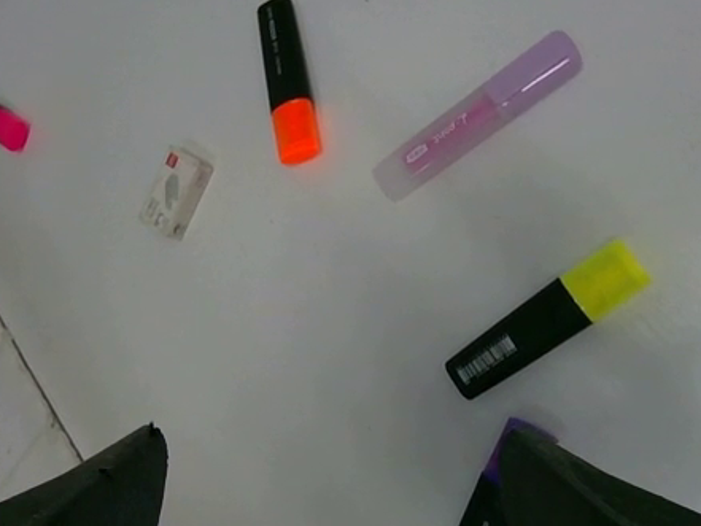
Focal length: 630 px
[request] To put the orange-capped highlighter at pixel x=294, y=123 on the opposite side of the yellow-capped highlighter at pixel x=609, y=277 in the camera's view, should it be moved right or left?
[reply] right
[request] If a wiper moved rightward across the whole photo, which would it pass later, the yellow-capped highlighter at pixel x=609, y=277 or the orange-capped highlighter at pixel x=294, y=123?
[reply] the yellow-capped highlighter
